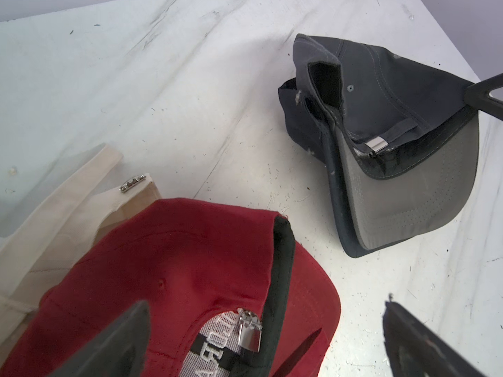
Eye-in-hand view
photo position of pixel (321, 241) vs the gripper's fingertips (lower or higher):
higher
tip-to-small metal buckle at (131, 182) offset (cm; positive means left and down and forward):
11.2, -0.2, 10.9
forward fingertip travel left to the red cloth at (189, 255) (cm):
7.0
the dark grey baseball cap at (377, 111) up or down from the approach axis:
up
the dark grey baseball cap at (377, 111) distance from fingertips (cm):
26.0
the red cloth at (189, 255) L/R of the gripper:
left
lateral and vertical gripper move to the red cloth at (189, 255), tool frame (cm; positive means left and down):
5.8, 3.4
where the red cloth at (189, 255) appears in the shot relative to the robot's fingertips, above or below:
above
